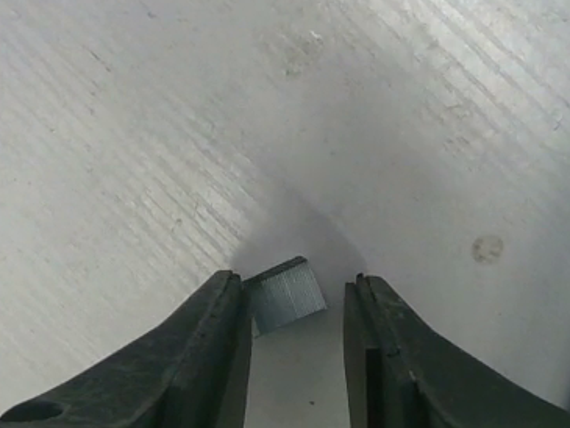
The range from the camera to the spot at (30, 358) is 16.4 cm.
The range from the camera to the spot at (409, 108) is 14.3 cm.
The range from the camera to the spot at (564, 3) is 13.5 cm.
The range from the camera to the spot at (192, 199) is 15.2 cm.
